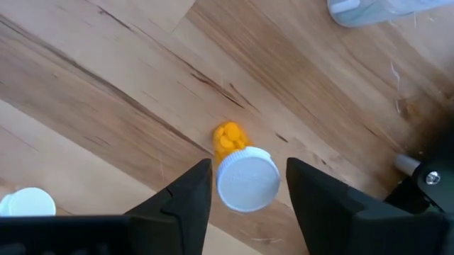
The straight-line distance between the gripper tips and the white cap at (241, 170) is 2 centimeters.
